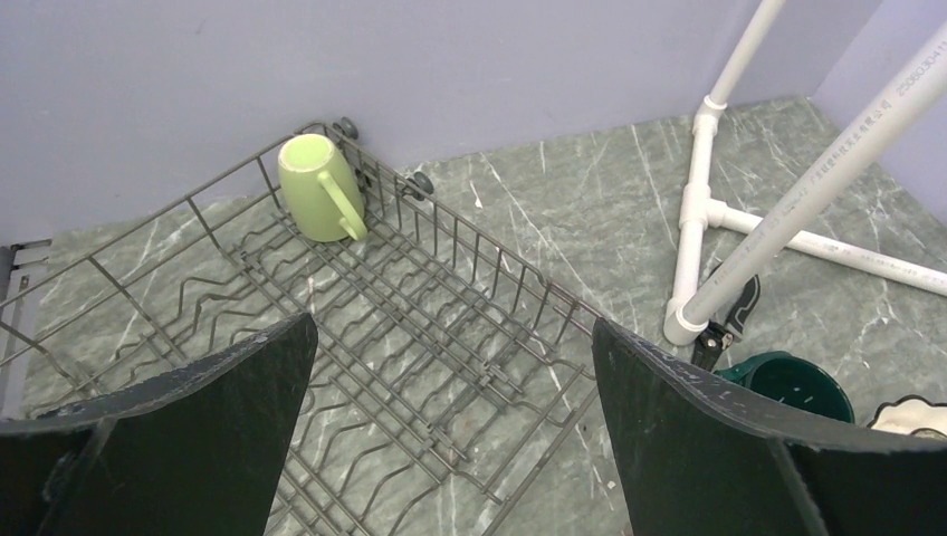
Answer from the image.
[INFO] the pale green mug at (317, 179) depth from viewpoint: 19.4 in.
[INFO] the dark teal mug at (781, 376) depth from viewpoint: 17.5 in.
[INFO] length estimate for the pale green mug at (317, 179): 4.7 in.
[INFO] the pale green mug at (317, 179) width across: 3.0 in.
